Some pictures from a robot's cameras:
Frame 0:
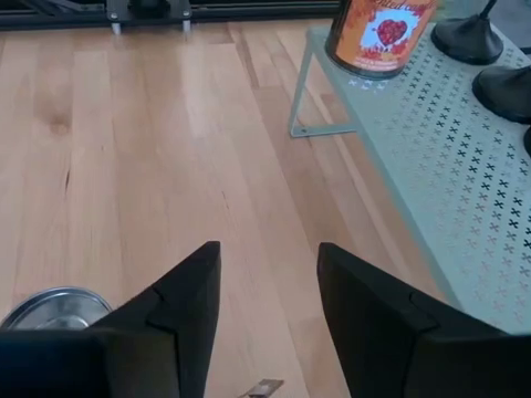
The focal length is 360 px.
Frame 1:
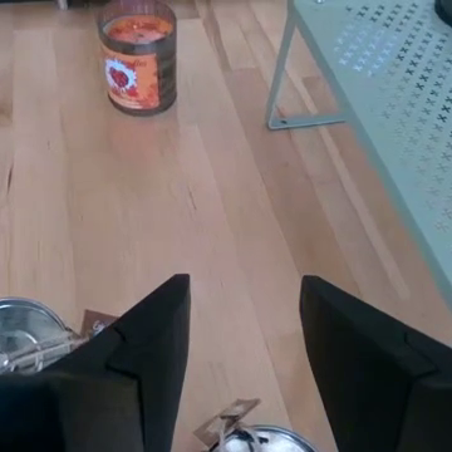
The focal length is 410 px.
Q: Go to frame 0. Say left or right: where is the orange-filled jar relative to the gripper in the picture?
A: Right
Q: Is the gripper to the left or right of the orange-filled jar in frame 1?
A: Right
